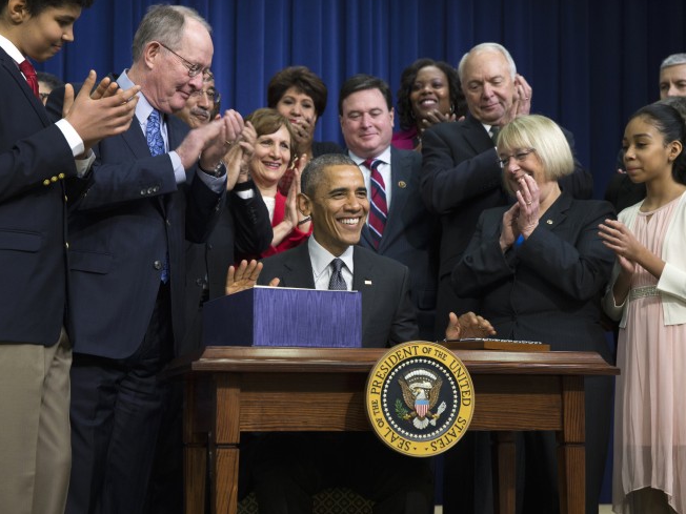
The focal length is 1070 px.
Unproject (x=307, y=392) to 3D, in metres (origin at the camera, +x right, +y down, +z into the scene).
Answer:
(-0.08, 0.29, 2.28)

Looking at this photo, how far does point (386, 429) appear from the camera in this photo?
2.25m

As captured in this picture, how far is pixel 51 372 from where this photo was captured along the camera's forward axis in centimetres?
241

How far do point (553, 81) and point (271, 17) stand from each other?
1.59m

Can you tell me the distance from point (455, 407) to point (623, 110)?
4036 mm

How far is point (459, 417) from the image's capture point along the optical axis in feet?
7.50

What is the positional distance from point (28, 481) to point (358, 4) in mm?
3778

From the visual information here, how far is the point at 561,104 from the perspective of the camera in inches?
231

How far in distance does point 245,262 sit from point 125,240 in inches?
14.5

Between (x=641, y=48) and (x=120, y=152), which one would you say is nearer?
(x=120, y=152)

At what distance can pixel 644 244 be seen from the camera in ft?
11.0

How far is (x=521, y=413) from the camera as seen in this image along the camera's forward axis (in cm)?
239

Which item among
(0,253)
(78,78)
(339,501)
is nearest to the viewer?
(0,253)

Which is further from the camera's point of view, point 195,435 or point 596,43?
point 596,43

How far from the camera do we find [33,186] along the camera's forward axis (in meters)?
2.34

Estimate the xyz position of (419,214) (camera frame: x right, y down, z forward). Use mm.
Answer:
(273, -150, 3827)

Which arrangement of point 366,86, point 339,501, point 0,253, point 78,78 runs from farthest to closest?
point 78,78 > point 366,86 > point 339,501 > point 0,253

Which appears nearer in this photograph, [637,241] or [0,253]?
[0,253]

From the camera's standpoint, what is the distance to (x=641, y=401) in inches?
127

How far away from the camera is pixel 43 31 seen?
2428 mm

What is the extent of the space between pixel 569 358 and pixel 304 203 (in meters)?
1.20

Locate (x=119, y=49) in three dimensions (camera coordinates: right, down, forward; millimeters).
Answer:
(-1079, -1001, 5168)

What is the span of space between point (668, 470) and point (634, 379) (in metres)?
0.29
